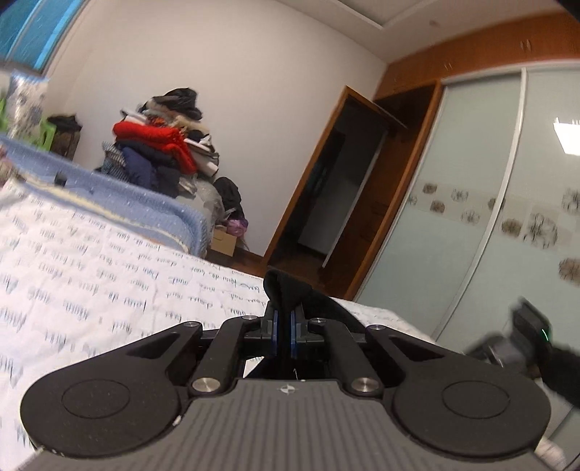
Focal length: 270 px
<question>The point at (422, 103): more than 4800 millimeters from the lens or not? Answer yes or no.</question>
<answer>No</answer>
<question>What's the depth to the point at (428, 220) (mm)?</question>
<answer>1417 millimeters</answer>
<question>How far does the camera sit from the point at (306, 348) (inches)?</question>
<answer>3.7 inches</answer>
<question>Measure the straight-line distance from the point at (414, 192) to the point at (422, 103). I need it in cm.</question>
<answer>106.3 centimeters</answer>
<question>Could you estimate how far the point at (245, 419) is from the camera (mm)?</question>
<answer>49 millimeters</answer>
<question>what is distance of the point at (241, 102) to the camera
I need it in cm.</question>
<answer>223.2 centimeters</answer>
